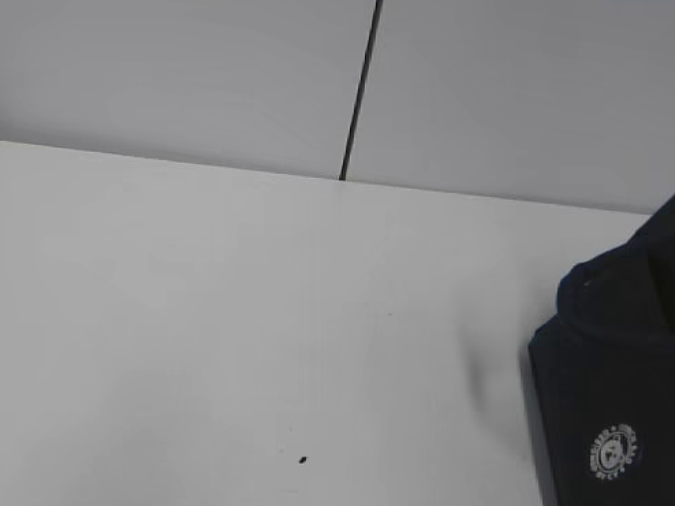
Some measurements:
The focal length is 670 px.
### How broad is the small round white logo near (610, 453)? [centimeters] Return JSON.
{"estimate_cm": 2.2}

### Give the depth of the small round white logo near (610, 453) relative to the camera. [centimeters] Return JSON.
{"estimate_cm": 33.5}

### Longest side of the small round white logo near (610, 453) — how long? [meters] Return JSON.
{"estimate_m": 0.030}

